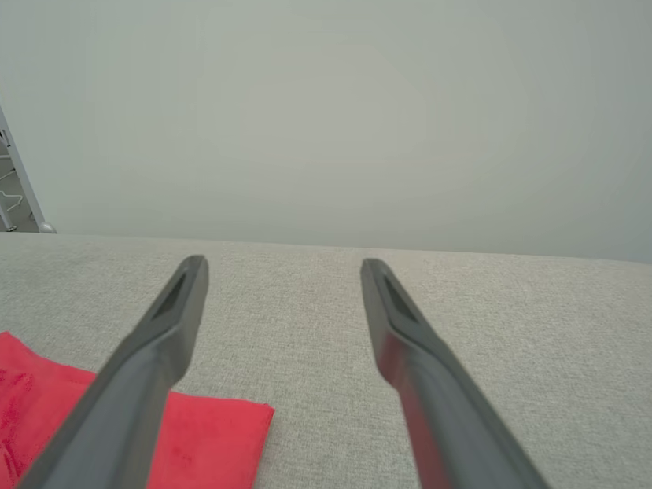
straight-line distance the garment at <208, 446> to pixel <196, 67> (m): 0.55
straight-line distance pixel <282, 205> to pixel <292, 461> (m): 0.49
straight-line distance pixel <275, 394> to pixel <327, 405> (m): 0.04
straight-line distance pixel <371, 82> to pixel <188, 24> (m): 0.29
